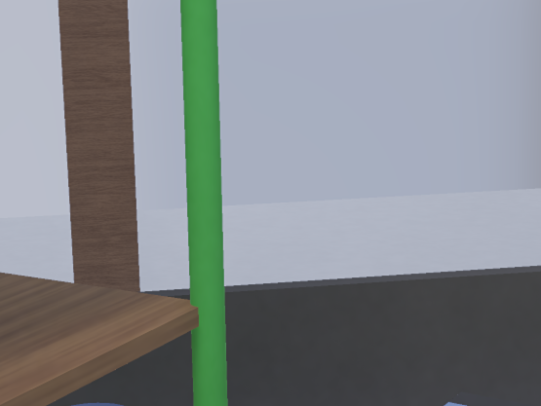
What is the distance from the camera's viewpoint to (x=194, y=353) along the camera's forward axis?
563 mm

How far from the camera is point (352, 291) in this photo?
1.040 meters

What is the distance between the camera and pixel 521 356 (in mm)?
1084

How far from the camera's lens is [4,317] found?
0.543 meters

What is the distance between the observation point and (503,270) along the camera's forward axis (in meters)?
1.076

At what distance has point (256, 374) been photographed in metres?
1.039

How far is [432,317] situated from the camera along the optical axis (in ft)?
3.477
